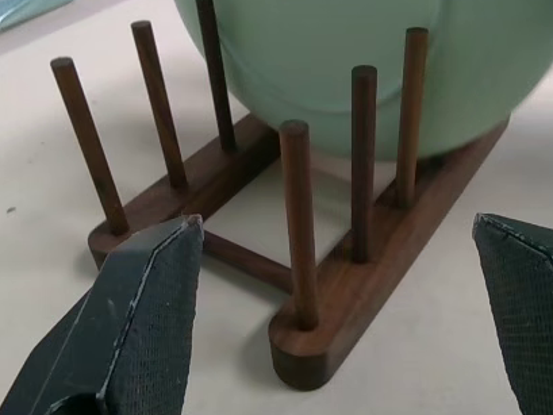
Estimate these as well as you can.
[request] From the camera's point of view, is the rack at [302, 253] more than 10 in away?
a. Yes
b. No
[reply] b.
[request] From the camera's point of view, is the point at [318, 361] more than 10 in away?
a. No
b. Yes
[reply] a.
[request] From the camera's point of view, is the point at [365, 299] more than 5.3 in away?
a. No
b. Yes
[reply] b.
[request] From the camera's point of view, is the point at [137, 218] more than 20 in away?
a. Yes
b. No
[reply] b.
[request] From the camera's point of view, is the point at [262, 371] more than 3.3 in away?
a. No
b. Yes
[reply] b.
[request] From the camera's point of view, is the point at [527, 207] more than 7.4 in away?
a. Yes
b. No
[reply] a.
